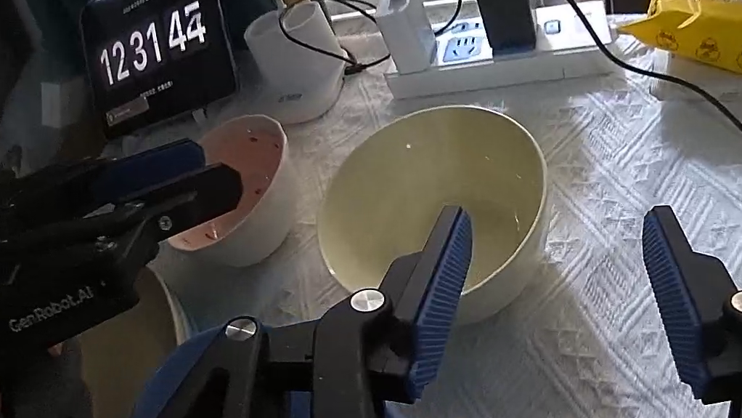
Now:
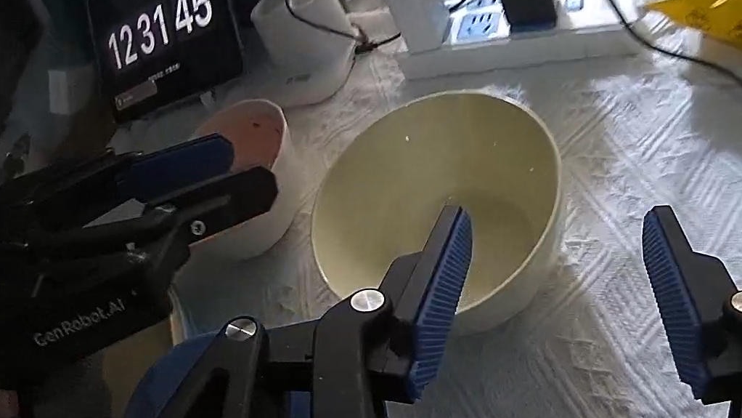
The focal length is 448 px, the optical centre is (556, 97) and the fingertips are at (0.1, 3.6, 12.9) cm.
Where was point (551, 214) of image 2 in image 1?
[535, 217]
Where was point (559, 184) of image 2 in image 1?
[544, 189]
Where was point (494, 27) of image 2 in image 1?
[477, 49]
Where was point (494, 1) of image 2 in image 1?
[477, 25]
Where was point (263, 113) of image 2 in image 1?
[261, 128]
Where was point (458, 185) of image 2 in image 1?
[453, 190]
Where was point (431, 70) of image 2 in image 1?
[419, 89]
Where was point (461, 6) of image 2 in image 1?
[446, 30]
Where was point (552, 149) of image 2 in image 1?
[539, 157]
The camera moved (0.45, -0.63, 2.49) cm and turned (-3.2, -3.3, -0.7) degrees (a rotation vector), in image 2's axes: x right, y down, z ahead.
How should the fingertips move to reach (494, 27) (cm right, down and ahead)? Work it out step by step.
In image 1: (477, 49)
Lens distortion: too large to triangulate
Estimated depth ≈ 32.9 cm
Right of the camera ≈ -4.7 cm
Down from the camera ≈ -5.2 cm
From the fingertips = (right, down, depth) − fingertips = (-4.7, -5.2, 32.9) − (0.1, 3.6, 12.9) = (-4.8, -8.8, 20.0) cm
Between the fingers? no
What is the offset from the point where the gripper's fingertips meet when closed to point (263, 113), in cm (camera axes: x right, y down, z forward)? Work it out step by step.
In image 1: (261, 128)
Lens distortion: too large to triangulate
Estimated depth ≈ 26.8 cm
Right of the camera ≈ -20.8 cm
Down from the camera ≈ 1.2 cm
From the fingertips = (right, down, depth) − fingertips = (-20.8, 1.2, 26.8) − (0.1, 3.6, 12.9) = (-20.9, -2.4, 13.9) cm
Between the fingers? no
